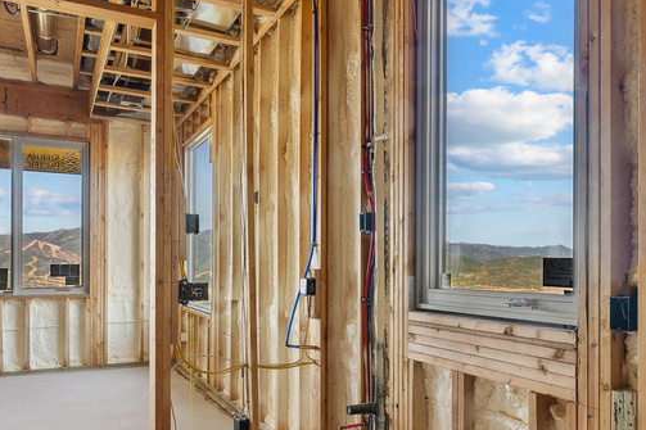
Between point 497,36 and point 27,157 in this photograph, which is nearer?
point 497,36

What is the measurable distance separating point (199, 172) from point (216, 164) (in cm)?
101

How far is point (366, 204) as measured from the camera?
2.68m

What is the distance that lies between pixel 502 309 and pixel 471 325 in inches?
4.7

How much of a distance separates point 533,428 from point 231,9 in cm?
318

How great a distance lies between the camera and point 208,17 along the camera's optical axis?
408 cm

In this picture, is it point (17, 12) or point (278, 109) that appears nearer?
point (278, 109)

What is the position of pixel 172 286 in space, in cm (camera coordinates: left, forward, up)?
(70, 273, -35)

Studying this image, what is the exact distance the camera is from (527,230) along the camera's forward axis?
1883 millimetres

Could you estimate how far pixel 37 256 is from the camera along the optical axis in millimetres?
6333

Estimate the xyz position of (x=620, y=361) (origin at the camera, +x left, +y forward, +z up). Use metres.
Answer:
(-0.80, 1.45, -0.40)

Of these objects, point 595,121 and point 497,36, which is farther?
point 497,36

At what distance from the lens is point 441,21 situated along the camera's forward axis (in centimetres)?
234

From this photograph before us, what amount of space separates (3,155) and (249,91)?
4.41 metres

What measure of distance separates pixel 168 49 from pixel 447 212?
1551 millimetres

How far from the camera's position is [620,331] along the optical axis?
56.7 inches

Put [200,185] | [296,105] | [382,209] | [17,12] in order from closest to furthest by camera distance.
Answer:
[382,209], [296,105], [17,12], [200,185]

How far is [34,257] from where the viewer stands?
20.7 feet

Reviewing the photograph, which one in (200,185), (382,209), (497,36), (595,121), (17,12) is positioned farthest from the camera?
(200,185)

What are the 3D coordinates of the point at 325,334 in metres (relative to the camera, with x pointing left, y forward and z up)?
(-0.02, 3.01, -0.65)

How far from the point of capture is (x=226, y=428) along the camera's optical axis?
4.03 meters

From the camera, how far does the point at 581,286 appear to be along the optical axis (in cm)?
154

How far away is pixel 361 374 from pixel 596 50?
173 centimetres
